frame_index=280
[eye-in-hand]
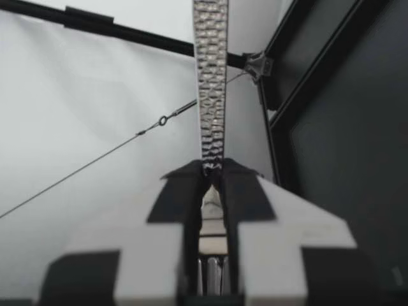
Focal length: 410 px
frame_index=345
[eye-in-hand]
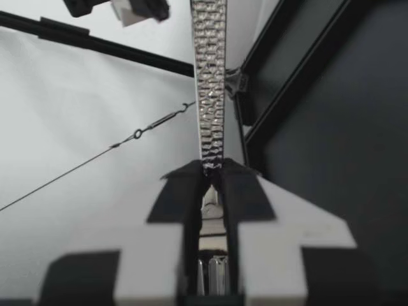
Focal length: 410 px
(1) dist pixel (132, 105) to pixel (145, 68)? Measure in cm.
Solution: 9.8 cm.
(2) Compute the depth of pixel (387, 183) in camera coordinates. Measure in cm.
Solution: 41.8 cm.
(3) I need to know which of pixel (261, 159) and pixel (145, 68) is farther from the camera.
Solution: Pixel (145, 68).
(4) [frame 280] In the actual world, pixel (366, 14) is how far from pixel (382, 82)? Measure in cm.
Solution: 10.5 cm.
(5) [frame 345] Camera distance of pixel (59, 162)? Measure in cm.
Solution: 61.8 cm.
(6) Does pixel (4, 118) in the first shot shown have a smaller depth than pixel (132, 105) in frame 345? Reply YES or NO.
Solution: YES.
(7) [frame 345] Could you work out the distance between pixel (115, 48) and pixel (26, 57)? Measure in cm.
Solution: 15.2 cm.
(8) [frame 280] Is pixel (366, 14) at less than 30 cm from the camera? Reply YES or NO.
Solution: NO.
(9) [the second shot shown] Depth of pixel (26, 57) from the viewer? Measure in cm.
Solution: 68.1 cm.
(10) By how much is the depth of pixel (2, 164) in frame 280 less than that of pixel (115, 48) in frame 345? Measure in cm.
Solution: 17.8 cm.
